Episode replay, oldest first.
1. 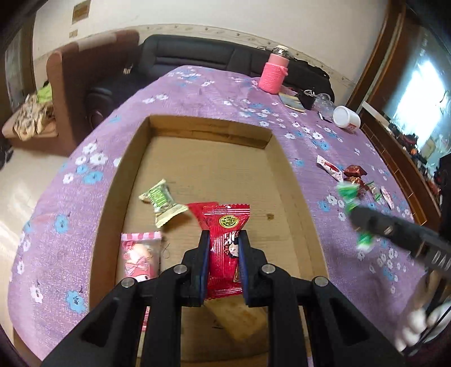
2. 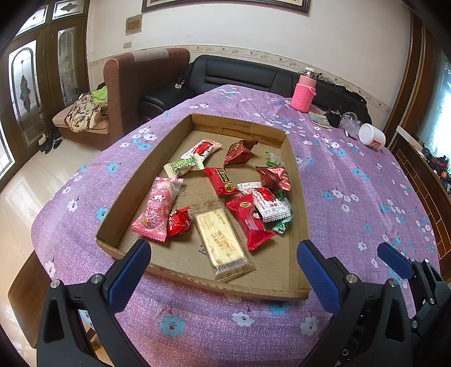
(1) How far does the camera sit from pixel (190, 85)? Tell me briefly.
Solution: Pixel (190, 85) sits about 1.431 m away.
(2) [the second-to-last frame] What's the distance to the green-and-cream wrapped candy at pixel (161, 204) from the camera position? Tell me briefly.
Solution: Its depth is about 0.161 m.
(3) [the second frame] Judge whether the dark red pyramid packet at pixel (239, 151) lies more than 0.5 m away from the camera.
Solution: no
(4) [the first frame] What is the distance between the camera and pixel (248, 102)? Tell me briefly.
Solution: Looks like 0.419 m.
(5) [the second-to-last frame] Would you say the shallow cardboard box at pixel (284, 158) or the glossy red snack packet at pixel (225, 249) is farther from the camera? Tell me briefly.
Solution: The shallow cardboard box is the more distant one.
